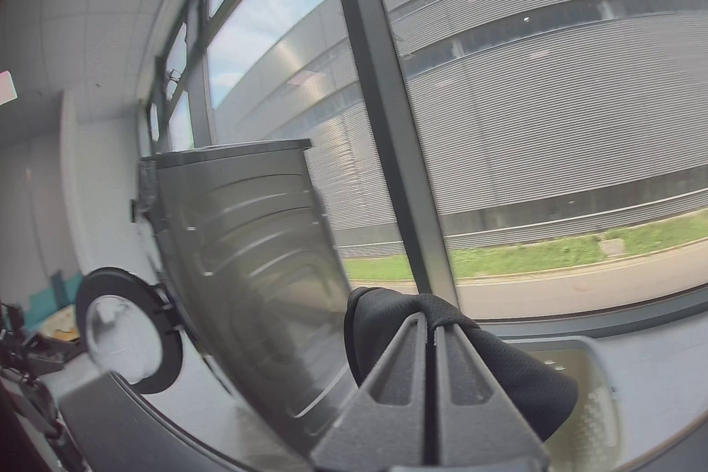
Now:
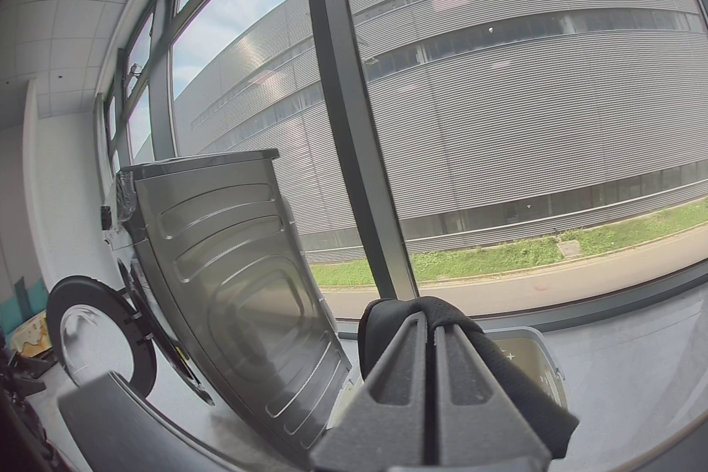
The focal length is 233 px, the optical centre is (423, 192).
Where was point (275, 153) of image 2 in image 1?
[308, 143]
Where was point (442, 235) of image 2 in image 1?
[481, 231]
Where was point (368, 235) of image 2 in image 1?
[408, 230]
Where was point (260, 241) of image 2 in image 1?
[293, 233]
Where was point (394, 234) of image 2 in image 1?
[434, 230]
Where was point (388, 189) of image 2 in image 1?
[429, 180]
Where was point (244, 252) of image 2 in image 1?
[276, 244]
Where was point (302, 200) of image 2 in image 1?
[341, 194]
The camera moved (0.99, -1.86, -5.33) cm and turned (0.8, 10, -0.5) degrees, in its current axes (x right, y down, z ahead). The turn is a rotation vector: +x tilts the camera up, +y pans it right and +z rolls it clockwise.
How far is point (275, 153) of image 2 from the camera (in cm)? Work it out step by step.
Same point in image 1: (308, 143)
Lens distortion: too large to triangulate
Depth ≈ 57.3 cm
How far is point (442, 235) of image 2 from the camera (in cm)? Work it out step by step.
Same point in image 1: (481, 231)
Lens distortion: small
Without the rotation = (481, 231) rotated by (-0.8, -10, 0.5) degrees = (439, 234)
Disparity in x = 439 − 442 = -3 px, too small to triangulate
Depth ≈ 80.8 cm
